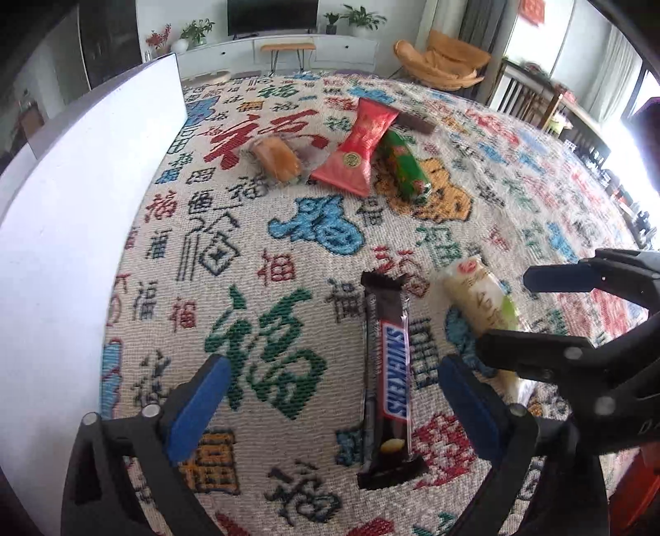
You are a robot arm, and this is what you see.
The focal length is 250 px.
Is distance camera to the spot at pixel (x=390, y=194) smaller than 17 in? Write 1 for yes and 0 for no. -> 1
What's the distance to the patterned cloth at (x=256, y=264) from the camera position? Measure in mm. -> 148
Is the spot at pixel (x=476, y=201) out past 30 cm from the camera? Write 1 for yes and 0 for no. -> 0
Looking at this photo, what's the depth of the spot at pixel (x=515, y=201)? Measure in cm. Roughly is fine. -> 21
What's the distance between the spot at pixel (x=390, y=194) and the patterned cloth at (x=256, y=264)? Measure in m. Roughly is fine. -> 0.12
